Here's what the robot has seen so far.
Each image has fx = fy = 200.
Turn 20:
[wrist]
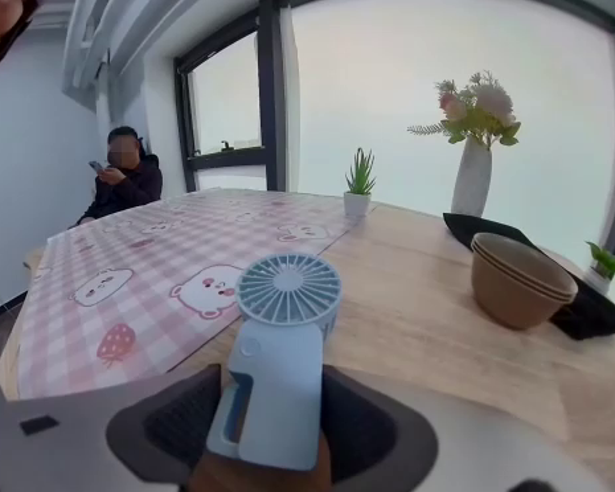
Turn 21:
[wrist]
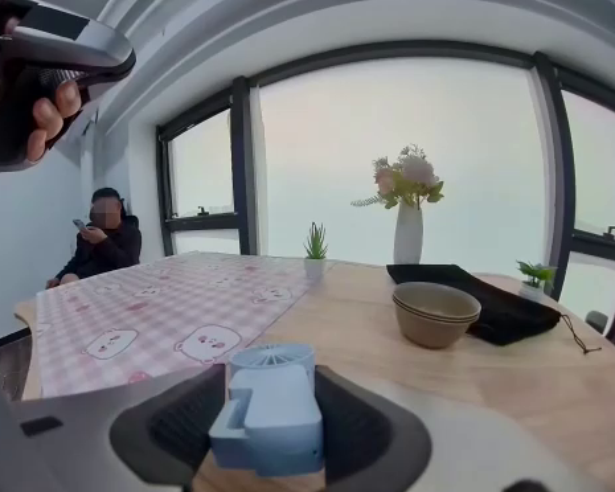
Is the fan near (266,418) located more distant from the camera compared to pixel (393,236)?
no
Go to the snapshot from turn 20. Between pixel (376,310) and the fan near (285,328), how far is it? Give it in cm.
10.1
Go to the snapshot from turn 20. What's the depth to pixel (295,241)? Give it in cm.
29.5
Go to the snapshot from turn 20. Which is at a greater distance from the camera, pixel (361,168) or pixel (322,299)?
pixel (361,168)
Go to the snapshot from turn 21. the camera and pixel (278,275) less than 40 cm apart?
no
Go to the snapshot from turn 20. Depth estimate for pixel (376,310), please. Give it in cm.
16.6
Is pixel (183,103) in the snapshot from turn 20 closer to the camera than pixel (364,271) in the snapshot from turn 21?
no
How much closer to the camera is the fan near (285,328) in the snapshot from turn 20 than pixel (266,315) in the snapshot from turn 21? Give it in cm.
21.6
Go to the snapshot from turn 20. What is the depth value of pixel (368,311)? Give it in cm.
16.4
